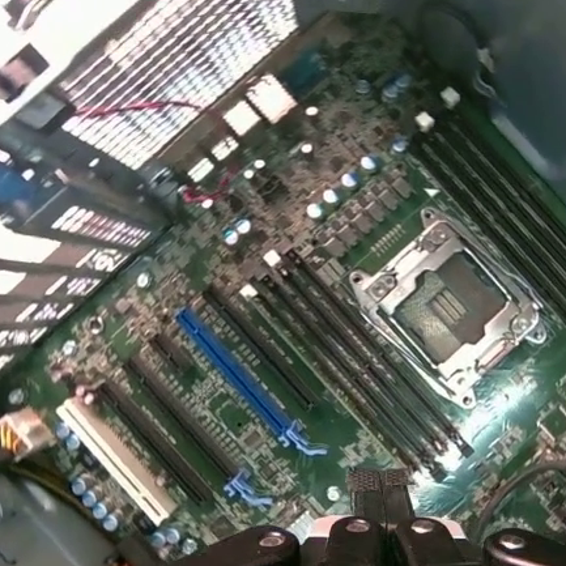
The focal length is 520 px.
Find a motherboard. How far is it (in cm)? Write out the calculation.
Pixel: (369, 293)
Edges: (128, 534), (546, 186)
Apparent span = √((546 − 128)² + (534 − 186)²) = 544 px
True span ≈ 31.5 cm
Depth = focal length × true span / apparent span = 520 × 31.5 / 544 = 30.1 cm
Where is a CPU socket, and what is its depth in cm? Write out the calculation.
Pixel: (455, 313)
Edges: (399, 251), (500, 359)
Apparent span = √((500 − 399)² + (359 − 251)²) = 148 px
True span ≈ 8.4 cm
Depth = focal length × true span / apparent span = 520 × 8.4 / 148 = 29.5 cm
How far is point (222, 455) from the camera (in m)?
0.294
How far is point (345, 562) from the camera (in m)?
0.084
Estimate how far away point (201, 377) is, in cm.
29.8
